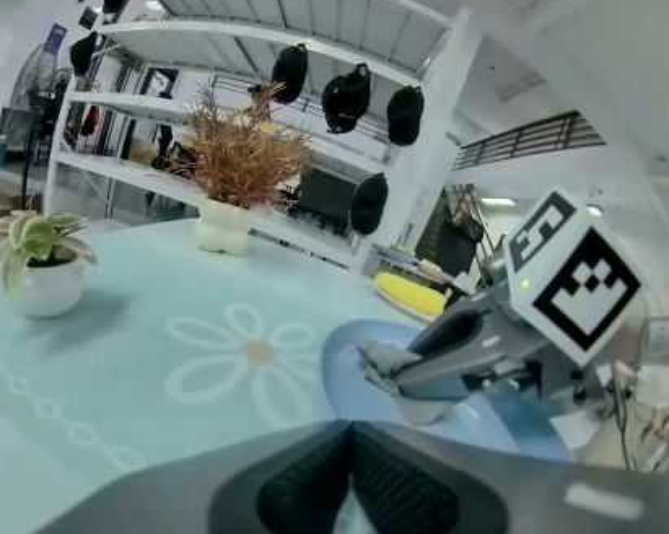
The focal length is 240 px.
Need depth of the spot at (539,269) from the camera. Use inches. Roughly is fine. About 4in.
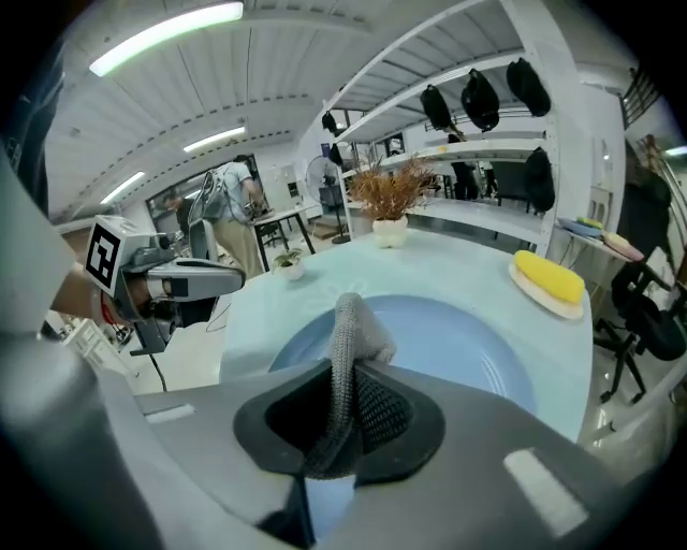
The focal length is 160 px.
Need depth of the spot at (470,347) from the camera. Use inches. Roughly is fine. About 6in.
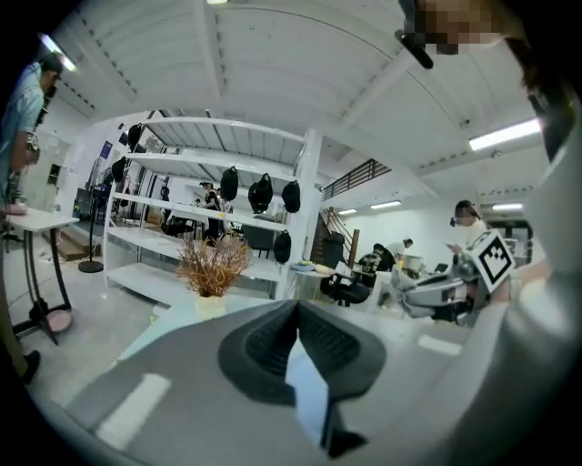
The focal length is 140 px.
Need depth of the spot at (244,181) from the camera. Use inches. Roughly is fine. About 55in.
